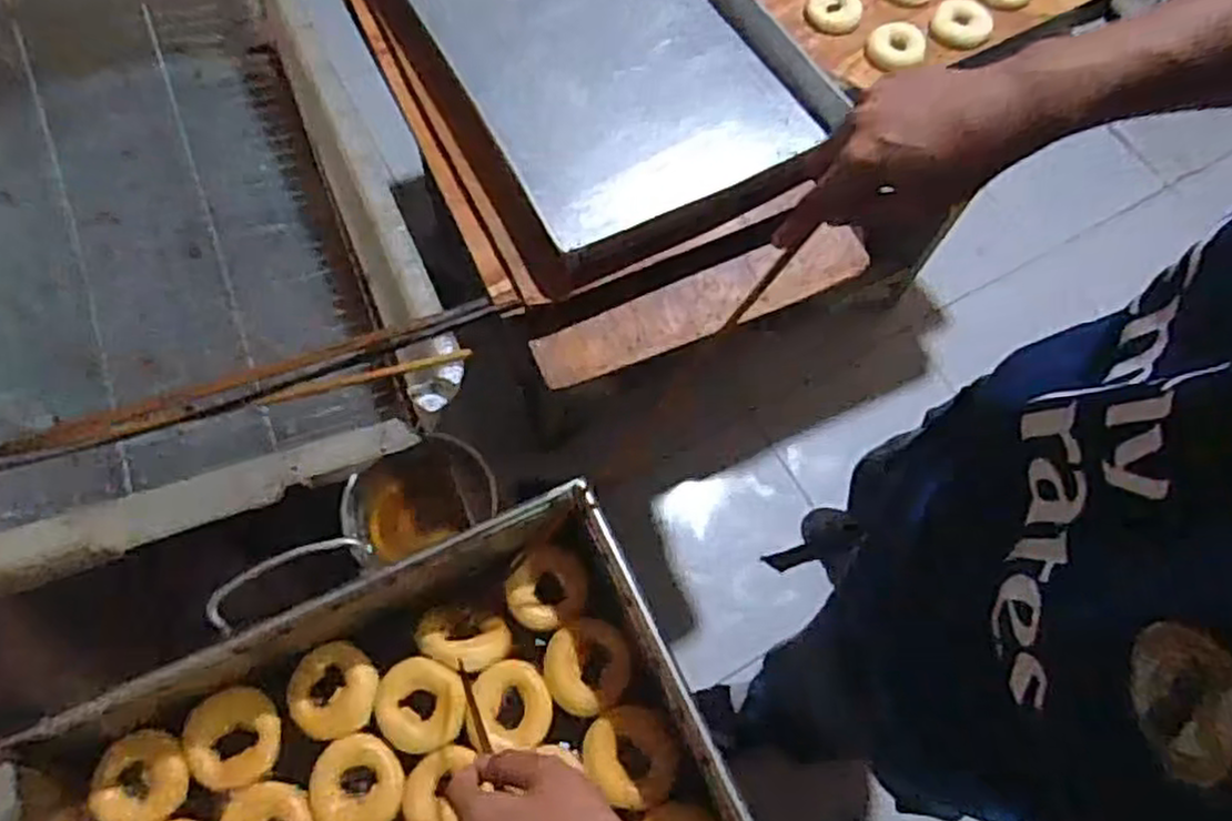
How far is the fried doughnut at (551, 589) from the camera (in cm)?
74.7
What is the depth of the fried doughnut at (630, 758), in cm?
68.3
